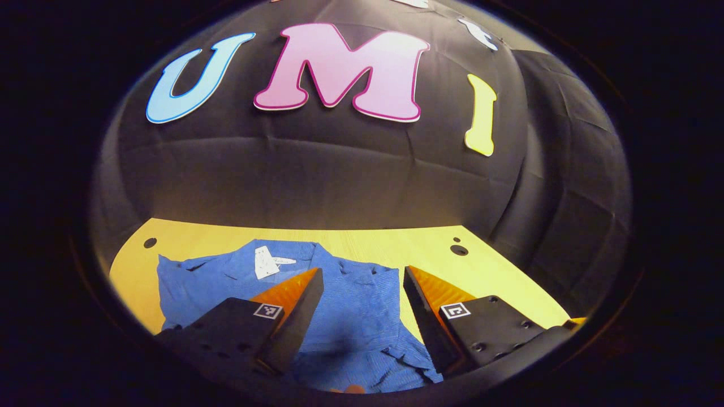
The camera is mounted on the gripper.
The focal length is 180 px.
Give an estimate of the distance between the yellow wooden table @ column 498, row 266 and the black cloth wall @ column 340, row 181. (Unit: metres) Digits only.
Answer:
0.502
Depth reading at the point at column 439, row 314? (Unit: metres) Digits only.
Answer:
0.066
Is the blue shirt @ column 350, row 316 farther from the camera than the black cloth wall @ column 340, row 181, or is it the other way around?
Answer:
black cloth wall
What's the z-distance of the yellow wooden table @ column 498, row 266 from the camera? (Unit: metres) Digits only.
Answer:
0.380
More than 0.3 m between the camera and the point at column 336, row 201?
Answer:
Yep.
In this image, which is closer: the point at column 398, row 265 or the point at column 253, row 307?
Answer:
point at column 253, row 307
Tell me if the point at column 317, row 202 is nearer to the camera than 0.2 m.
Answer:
Nope.
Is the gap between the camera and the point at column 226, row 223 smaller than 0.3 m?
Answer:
Nope.
